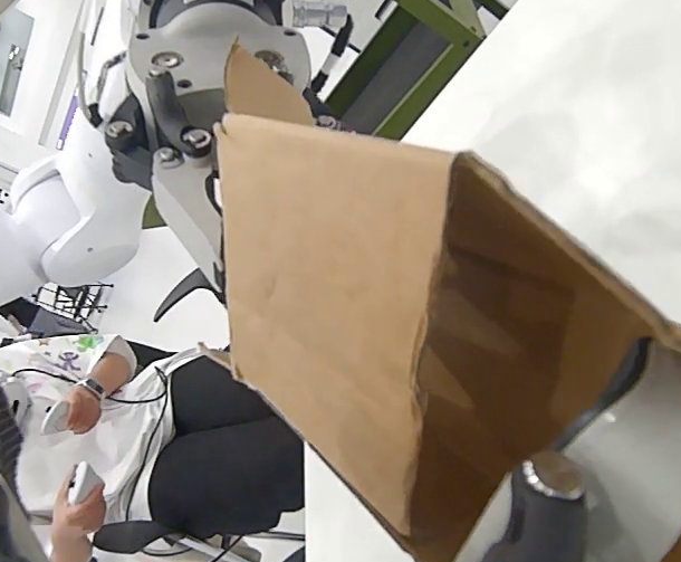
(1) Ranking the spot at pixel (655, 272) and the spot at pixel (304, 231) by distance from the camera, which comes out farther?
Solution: the spot at pixel (655, 272)
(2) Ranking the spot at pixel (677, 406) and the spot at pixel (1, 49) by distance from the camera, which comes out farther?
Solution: the spot at pixel (1, 49)
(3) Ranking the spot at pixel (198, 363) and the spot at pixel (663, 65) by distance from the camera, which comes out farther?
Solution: the spot at pixel (198, 363)
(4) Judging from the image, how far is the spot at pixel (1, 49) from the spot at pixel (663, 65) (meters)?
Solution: 6.488 meters
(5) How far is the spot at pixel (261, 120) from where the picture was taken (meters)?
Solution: 0.121 meters
